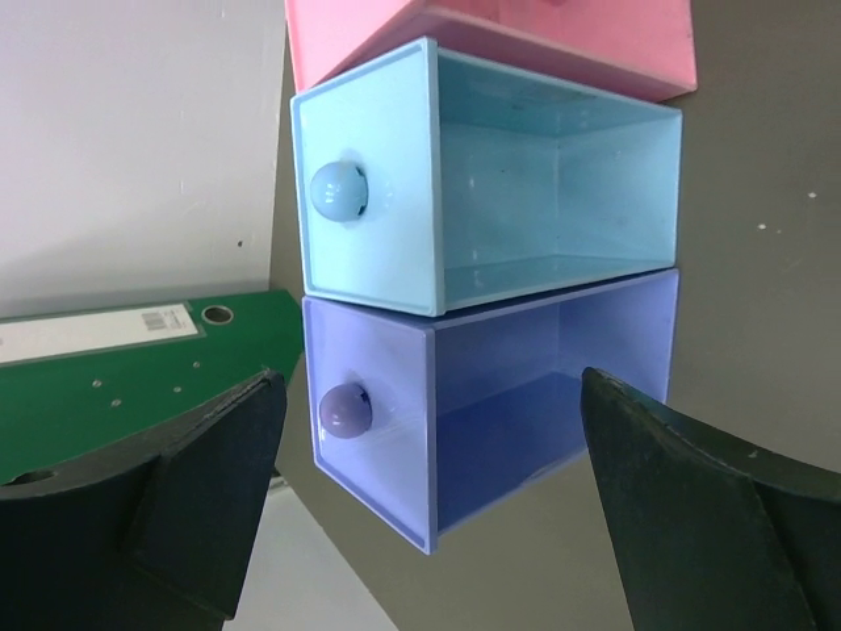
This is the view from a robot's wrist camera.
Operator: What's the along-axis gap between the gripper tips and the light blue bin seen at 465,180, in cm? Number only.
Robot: 13.1
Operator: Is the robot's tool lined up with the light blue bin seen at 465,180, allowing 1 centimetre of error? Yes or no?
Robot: No
